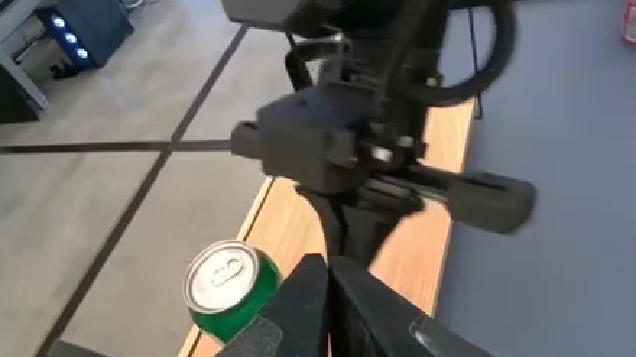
1. What is the depth value of the surface at <152, 233>?
1.79m
2. How far does the surface at <578, 334> lie from the point of view of this shot?
0.37m
3. Let me know the depth of the surface at <195, 28>.
3.00m
